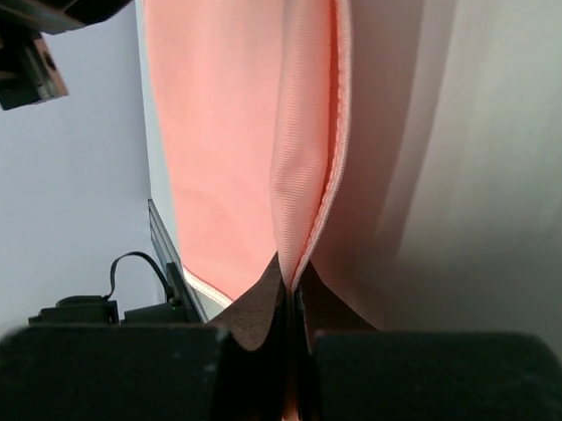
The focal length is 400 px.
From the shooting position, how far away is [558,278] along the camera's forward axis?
0.07 m

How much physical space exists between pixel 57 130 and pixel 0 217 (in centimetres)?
15.8

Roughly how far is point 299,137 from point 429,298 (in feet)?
0.19

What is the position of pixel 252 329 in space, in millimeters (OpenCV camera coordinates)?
(-6, 24, 79)

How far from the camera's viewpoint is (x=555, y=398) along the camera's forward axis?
1.14 inches

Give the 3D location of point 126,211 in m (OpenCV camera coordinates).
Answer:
(-0.265, 0.002, 0.685)

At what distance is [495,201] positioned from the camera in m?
0.08

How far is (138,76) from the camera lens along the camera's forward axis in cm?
62.4

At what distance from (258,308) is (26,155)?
63.2cm

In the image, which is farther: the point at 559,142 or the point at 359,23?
the point at 359,23

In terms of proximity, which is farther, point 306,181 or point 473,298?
point 306,181

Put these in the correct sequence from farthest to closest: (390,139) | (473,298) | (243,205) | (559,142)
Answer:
(243,205)
(390,139)
(473,298)
(559,142)

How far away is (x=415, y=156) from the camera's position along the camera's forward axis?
102 mm

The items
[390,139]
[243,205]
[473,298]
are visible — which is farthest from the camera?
[243,205]

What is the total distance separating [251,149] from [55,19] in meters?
0.10

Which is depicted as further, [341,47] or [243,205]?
[243,205]

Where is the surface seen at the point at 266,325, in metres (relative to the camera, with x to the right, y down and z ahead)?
(-0.003, 0.024, 0.081)

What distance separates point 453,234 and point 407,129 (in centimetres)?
3.1

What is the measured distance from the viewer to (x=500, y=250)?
0.08 meters

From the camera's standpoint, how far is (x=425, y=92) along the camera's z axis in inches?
3.82

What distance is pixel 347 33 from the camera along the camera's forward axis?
109 millimetres

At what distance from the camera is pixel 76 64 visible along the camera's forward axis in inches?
22.94

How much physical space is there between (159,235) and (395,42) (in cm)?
56.3
